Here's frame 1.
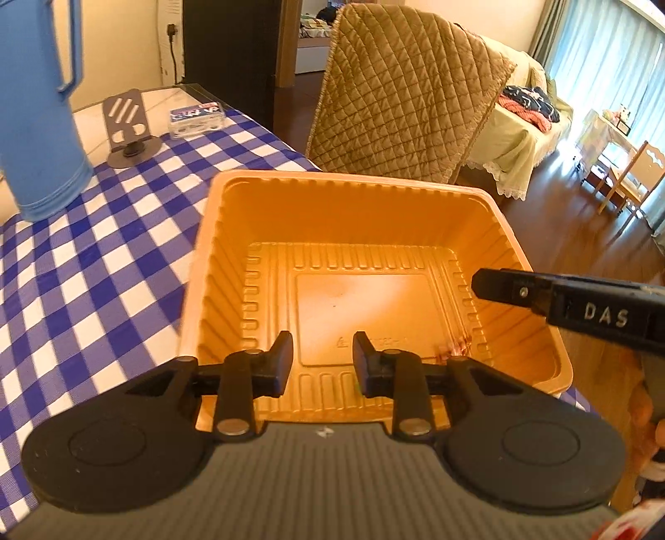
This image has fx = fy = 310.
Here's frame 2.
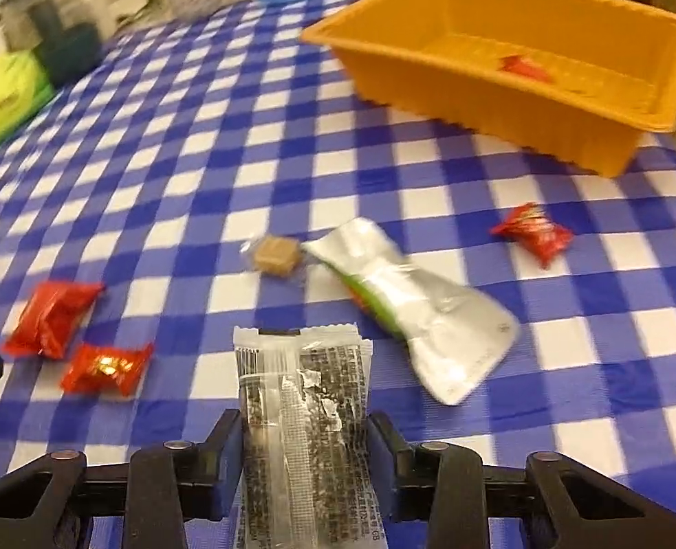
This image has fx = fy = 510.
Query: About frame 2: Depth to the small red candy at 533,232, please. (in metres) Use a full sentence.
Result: From the lens, the small red candy at 533,232 is about 0.259 m away.
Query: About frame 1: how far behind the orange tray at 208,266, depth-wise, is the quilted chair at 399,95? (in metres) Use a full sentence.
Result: The depth offset of the quilted chair at 399,95 relative to the orange tray at 208,266 is 0.429 m.
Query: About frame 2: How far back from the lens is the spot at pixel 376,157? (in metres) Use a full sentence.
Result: The z-distance from the camera to the spot at pixel 376,157 is 0.350 m.
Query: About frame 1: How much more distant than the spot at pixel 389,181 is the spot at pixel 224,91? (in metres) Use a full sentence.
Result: Along the viewing axis, the spot at pixel 224,91 lies beyond the spot at pixel 389,181 by 0.485 m.
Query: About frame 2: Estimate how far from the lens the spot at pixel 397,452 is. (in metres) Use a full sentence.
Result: The picture puts the spot at pixel 397,452 at a depth of 0.101 m.
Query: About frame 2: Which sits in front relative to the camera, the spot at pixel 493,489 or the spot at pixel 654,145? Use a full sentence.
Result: Checking the spot at pixel 493,489 against the spot at pixel 654,145, the one with less depth is the spot at pixel 493,489.
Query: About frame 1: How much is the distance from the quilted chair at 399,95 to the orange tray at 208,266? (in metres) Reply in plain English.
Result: Straight-line distance, the quilted chair at 399,95 to the orange tray at 208,266: 0.626 m.
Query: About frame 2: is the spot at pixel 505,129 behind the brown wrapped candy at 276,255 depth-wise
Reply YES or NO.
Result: YES
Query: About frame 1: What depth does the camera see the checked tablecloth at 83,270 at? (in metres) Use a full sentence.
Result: Along the camera's viewing axis, the checked tablecloth at 83,270 is 0.241 m out.
